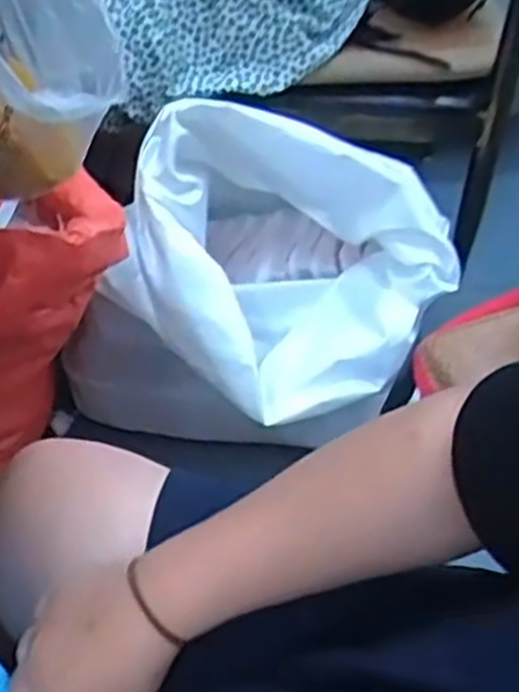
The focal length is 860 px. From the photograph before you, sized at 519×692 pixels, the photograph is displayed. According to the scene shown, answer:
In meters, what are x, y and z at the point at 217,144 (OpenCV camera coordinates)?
(-0.050, -0.236, 1.005)

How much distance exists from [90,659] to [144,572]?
0.196ft

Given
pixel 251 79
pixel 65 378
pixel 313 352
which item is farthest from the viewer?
pixel 65 378

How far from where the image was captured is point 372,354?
1.02m

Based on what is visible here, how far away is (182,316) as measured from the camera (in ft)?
3.17

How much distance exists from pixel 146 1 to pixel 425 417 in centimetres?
79.8

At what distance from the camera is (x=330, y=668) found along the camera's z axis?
1.424 ft

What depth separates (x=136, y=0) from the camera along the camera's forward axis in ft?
3.60

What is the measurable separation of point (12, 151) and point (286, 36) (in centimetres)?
57.9

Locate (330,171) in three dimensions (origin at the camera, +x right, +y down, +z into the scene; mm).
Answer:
(84, -208, 1035)

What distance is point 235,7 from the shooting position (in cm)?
108.7

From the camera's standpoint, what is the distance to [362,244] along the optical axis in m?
1.11

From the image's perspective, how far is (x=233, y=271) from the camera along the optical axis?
3.512ft

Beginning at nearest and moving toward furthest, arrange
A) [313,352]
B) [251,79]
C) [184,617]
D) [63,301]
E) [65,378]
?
1. [184,617]
2. [63,301]
3. [313,352]
4. [251,79]
5. [65,378]

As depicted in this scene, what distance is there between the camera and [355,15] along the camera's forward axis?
45.24 inches

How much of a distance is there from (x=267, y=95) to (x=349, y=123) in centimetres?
12.0

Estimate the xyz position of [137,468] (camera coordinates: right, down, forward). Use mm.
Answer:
(-99, 99, 689)

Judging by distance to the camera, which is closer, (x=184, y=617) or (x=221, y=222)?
(x=184, y=617)

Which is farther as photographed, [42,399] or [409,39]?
[409,39]

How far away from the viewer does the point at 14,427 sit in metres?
1.02

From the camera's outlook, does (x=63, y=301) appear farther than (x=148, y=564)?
Yes

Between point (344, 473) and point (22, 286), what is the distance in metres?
0.42

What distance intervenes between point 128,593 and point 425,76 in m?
0.88
